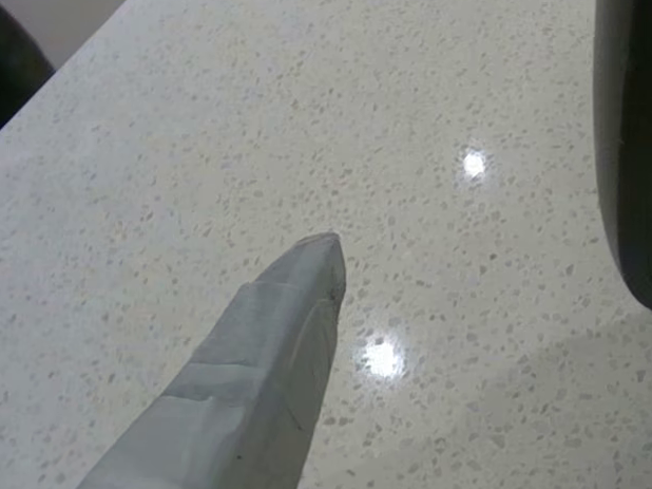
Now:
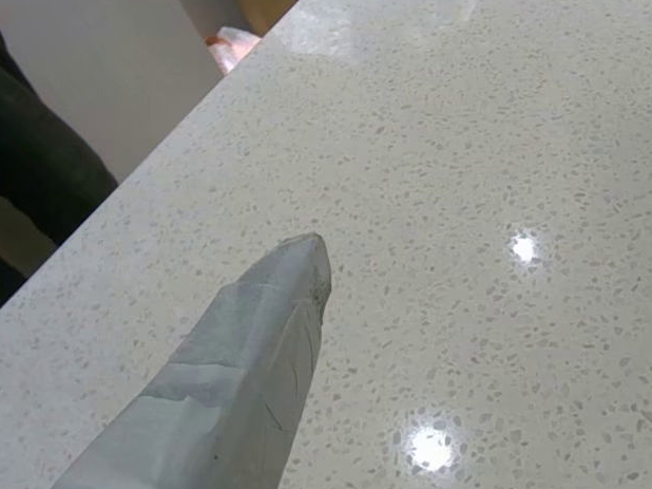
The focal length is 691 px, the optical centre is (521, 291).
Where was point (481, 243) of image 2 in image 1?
[458, 68]
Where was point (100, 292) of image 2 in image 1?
[98, 115]
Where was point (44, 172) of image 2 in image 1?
out of view
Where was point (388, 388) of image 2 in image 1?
[380, 183]
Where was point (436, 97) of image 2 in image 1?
out of view
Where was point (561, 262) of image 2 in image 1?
[530, 83]
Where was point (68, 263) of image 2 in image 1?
[61, 91]
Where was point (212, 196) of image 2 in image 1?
[198, 33]
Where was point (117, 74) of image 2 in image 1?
out of view
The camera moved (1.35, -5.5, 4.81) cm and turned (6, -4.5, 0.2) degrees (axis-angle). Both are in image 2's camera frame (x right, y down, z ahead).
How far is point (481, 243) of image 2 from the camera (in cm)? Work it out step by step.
Same point in image 1: (458, 68)
Lens distortion: small
With the camera's turn undone = (458, 68) rotated by (-6, 4.5, -0.2) degrees = (513, 146)
Disparity in y = 146 − 243 = -97 px
Pixels from centre = 146 − 291 = -145 px
Depth = (focal length × move down − pixels from centre × move ahead) / disparity = (691 × (-5.5) − (-145) × 4.81) / (-97) = (-3800.5 − (-697.45)) / (-97) = -3103.05 / (-97) = 32.0 cm
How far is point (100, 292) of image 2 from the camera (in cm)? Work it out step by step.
Same point in image 1: (98, 115)
Lens distortion: small
With the camera's turn undone = (98, 115) rotated by (-6, 4.5, -0.2) degrees = (176, 197)
Disparity in y = 197 − 292 = -95 px
Pixels from centre = 197 − 291 = -94 px
Depth = (focal length × move down − pixels from centre × move ahead) / disparity = (691 × (-5.5) − (-94) × 4.81) / (-95) = (-3800.5 − (-452.14)) / (-95) = -3348.36 / (-95) = 35.2 cm
